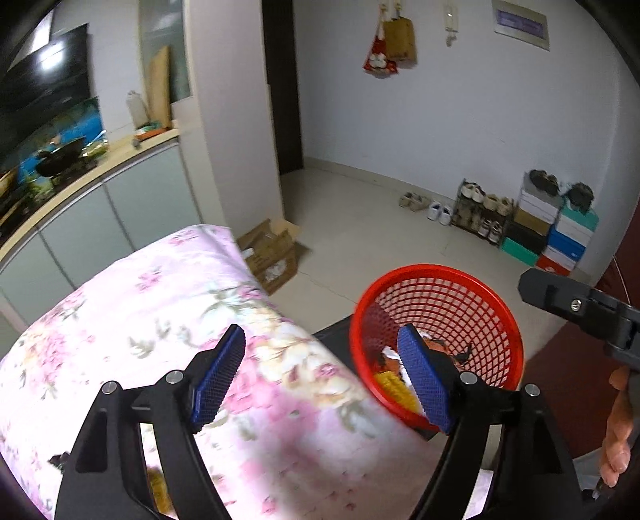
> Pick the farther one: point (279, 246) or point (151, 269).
point (279, 246)
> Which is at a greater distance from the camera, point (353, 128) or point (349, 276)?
point (353, 128)
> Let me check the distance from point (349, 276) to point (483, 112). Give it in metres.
1.397
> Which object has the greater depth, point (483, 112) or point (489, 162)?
point (489, 162)
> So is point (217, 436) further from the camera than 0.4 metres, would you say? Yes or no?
no
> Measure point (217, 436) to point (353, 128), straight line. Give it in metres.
2.152
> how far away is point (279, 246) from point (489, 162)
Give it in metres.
1.493
